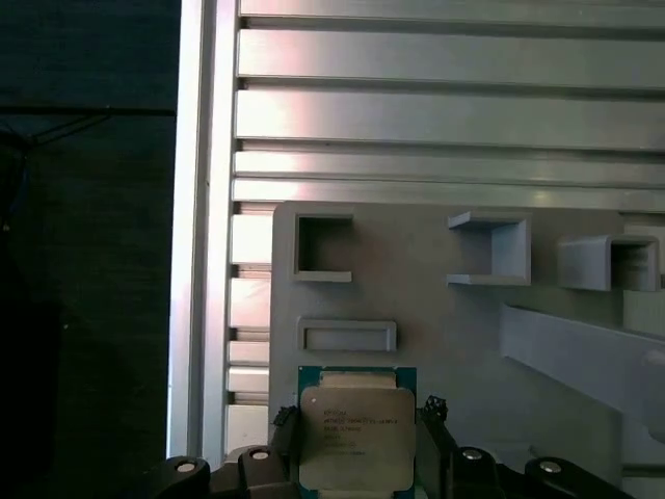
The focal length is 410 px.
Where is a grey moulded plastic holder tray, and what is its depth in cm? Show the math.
Location: (506, 252)
Edges: (488, 211), (488, 285)
Size in pixels = 285 - 211 = 74 px
True size ≈ 3.9 cm
Depth = focal length · true size / size in pixels = 410 · 3.9 / 74 = 21.6 cm
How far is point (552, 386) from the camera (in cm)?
25.2
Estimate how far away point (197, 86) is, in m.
0.260
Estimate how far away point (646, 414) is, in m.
0.131
